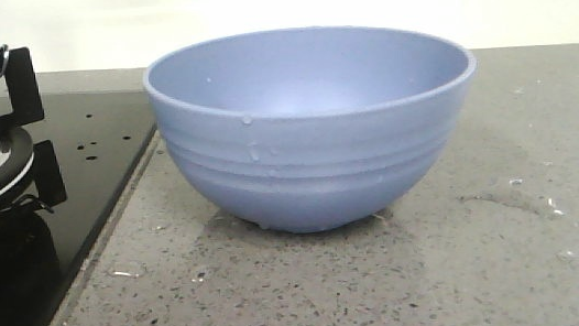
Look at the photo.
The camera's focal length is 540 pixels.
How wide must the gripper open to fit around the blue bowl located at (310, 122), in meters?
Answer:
Maybe 0.118 m.
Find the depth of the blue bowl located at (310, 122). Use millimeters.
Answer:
About 188 mm from the camera.
